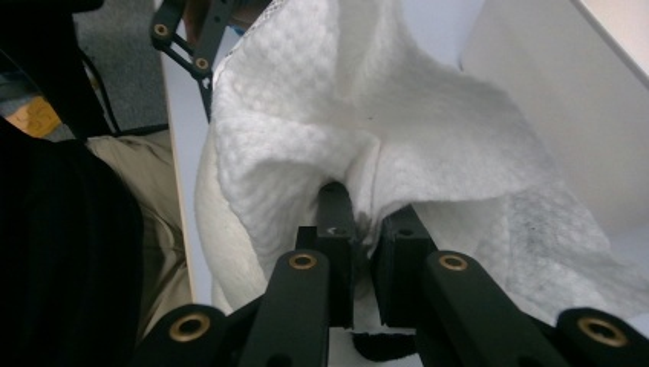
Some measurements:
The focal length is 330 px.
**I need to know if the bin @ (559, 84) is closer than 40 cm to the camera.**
yes

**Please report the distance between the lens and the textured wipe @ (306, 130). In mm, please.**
93 mm

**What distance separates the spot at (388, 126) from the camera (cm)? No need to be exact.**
10 cm

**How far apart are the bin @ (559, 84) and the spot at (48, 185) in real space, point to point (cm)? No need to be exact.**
48 cm

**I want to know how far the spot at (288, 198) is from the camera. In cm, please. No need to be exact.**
10 cm

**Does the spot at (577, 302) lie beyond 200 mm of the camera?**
no

